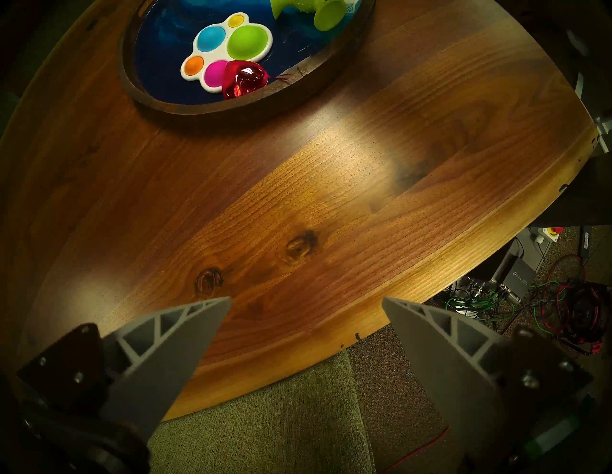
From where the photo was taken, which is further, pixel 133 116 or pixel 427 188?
pixel 133 116

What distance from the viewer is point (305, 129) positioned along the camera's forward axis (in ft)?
0.99

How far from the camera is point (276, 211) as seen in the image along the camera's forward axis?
0.31 metres

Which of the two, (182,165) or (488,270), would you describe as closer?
(182,165)

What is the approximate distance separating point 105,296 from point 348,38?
535 mm

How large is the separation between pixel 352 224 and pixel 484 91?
267mm

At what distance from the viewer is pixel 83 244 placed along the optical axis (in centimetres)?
35.7

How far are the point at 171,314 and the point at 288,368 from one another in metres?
0.28

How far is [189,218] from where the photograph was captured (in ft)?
1.07

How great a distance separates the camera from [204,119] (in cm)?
28.6

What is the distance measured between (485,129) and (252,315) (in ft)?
1.33

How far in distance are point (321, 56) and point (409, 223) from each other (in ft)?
0.75

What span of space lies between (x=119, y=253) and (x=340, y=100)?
0.41m

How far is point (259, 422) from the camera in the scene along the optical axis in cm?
28.6

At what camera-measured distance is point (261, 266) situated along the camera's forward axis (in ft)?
1.02

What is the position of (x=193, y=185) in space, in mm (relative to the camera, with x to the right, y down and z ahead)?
(-161, -76, 323)

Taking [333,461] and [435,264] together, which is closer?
[333,461]

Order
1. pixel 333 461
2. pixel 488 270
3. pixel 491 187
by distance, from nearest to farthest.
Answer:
1. pixel 333 461
2. pixel 491 187
3. pixel 488 270

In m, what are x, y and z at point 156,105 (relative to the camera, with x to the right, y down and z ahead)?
(-0.204, -0.182, 0.281)

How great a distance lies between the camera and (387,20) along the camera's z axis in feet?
0.93

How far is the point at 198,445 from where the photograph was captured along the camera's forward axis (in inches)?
11.22

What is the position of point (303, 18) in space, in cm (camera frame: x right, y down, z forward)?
(-0.2, -31.7, 28.5)

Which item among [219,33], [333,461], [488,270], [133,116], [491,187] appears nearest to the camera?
[333,461]
